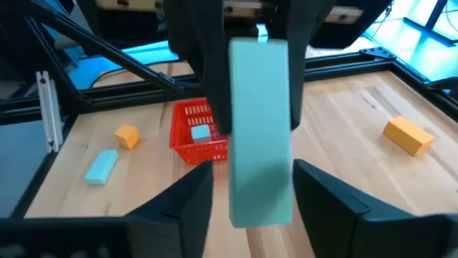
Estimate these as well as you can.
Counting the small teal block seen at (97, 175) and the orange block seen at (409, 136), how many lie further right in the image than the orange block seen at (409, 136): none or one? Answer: none
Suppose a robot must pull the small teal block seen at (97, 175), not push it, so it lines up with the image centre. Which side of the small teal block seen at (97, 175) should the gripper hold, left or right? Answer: right
